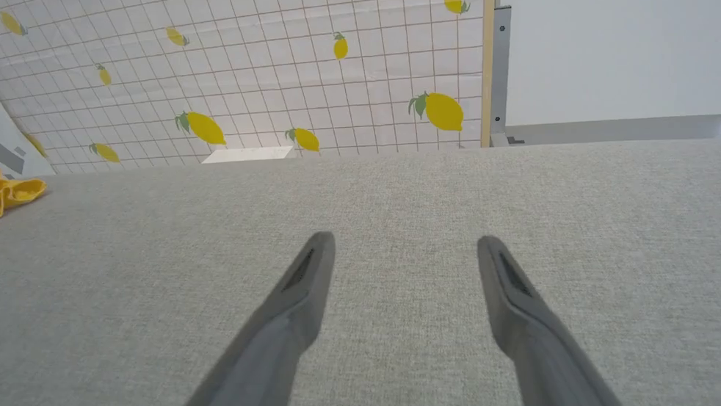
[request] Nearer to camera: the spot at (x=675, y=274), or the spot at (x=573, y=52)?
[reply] spot at (x=675, y=274)
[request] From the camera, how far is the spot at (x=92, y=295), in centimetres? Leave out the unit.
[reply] 21.8
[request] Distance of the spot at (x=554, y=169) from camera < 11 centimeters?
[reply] no
